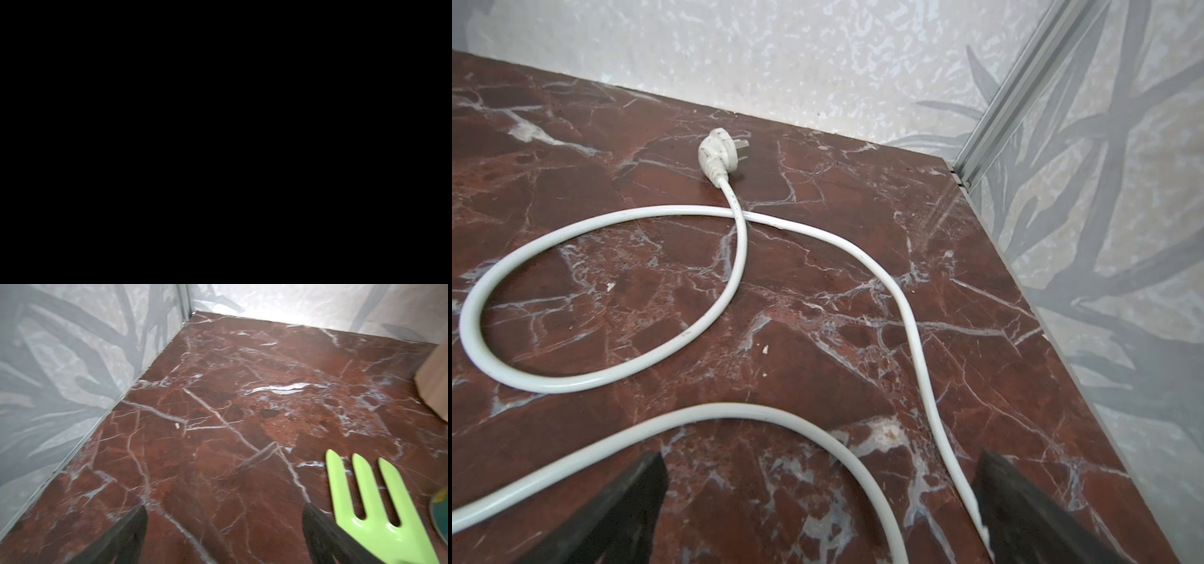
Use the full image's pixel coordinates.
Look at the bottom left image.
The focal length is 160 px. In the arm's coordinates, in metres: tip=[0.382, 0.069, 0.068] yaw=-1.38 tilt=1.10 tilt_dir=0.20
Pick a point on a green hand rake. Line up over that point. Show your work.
Green hand rake: at (378, 536)
Spot straight below the gripper: (224, 523)
Offset right in the image: about 0.130 m
Offset up in the image: about -0.010 m
Image right, in the arm's axes = (cos(yaw), sin(yaw)) = (cos(-1.38), sin(-1.38)) = (0.190, -0.982)
Image up, in the arm's axes = (-sin(yaw), cos(yaw)) = (0.982, 0.190)
Move = offset right * image right + offset up * image up = 0.130 * (0.190, -0.982) + (-0.010) * (0.982, 0.190) = (0.015, -0.130) m
Goal = tip + move = (0.382, 0.069) + (0.015, -0.130) = (0.397, -0.061) m
Distance to move = sqrt(0.015^2 + (-0.130)^2) = 0.131 m
Lined up to begin with (within 0.02 m)? 0.131 >= 0.02, so no
